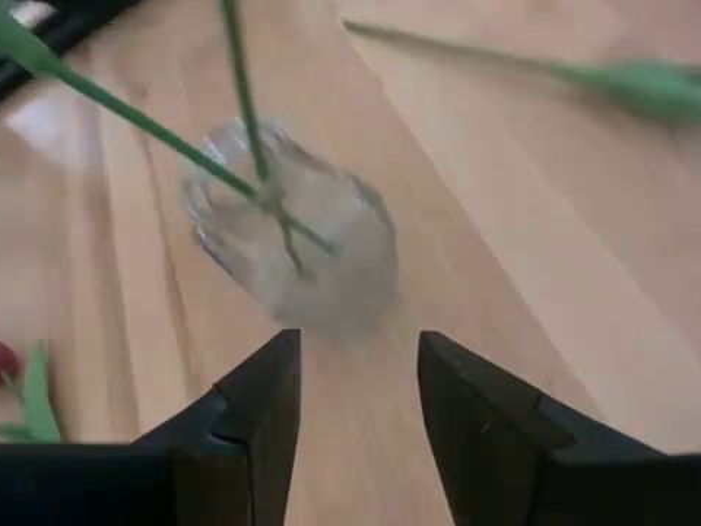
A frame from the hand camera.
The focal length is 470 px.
1. Could you tell me how far apart the spot at (234, 95) and the spot at (514, 474) really are in centimeters?
It comes to 37.5 cm.
2. How far is the spot at (234, 95) from where the picture was taken in centimeters?
Roughly 38.1 cm from the viewpoint.
3. What's the front-to-back distance from the spot at (577, 116) to the spot at (227, 53), relative to the camera in centimeters?
It's 13.9 cm deeper.
